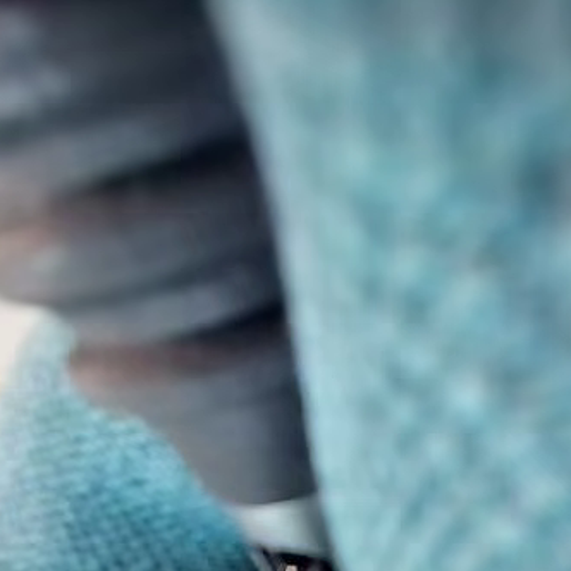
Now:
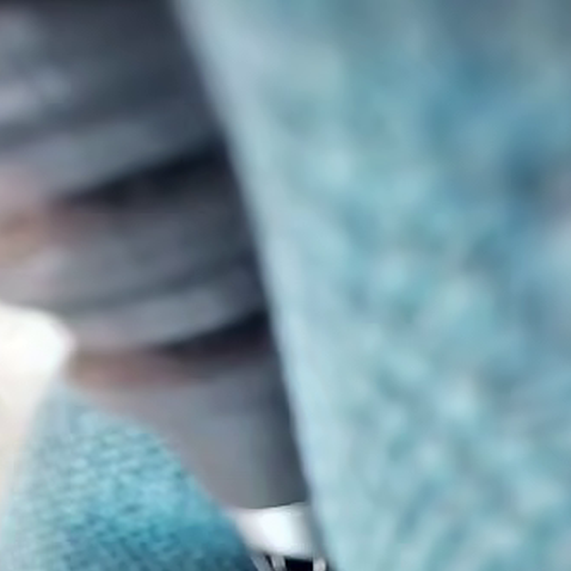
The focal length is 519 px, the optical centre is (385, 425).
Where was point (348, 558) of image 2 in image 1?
moved
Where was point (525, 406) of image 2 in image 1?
moved
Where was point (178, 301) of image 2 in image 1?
moved
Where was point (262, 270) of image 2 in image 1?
moved
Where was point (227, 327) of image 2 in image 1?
moved
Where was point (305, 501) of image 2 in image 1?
moved
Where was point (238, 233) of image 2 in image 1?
moved
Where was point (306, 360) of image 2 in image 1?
moved
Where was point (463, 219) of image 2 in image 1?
moved
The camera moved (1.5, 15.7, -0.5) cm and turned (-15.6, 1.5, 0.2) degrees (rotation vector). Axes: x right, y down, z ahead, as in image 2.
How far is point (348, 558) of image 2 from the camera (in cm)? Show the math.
Same point in image 1: it moved, so can't triangulate
Depth ≈ 6.4 cm
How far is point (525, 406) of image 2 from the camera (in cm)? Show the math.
Same point in image 1: it moved, so can't triangulate
Depth ≈ 4.7 cm
